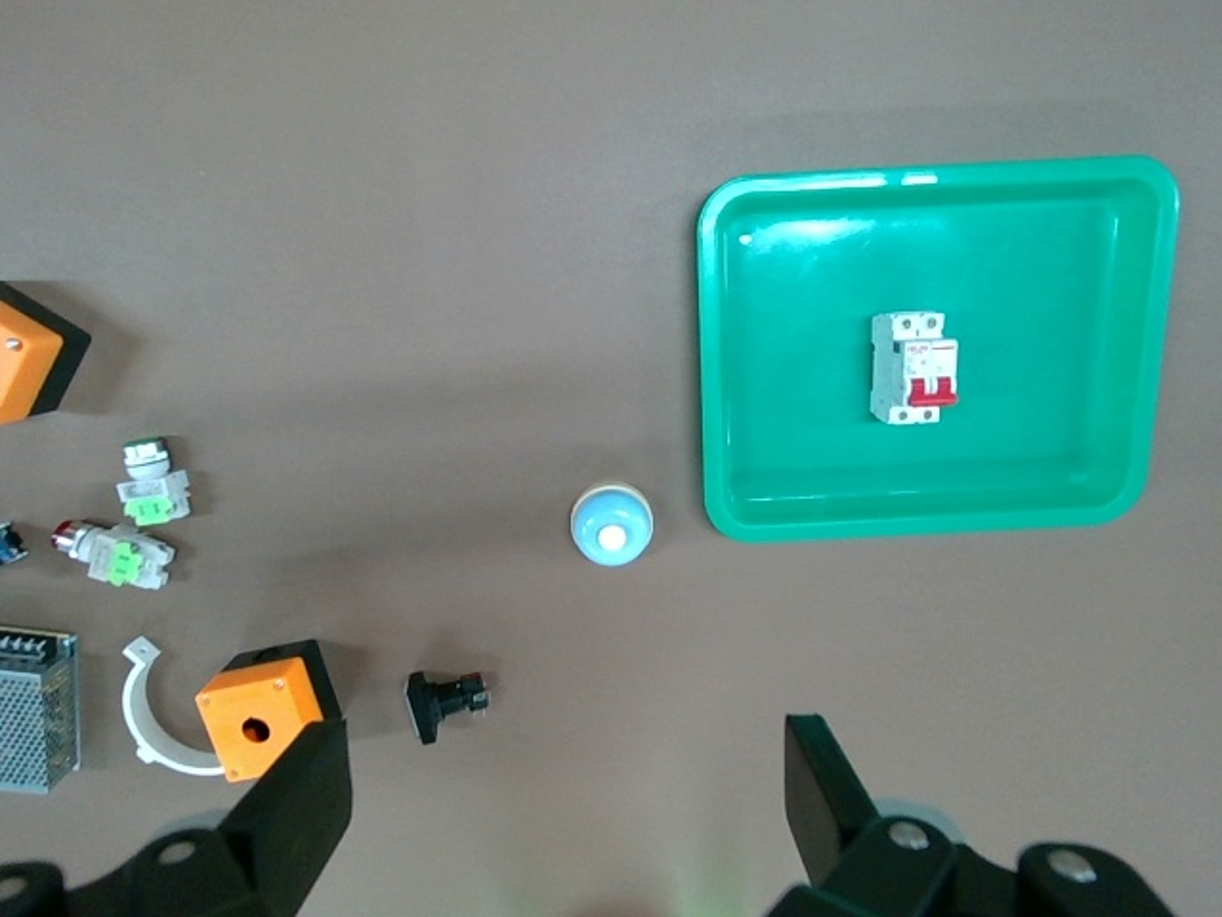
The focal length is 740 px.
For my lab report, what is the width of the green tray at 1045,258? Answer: Best guess: 331 millimetres.
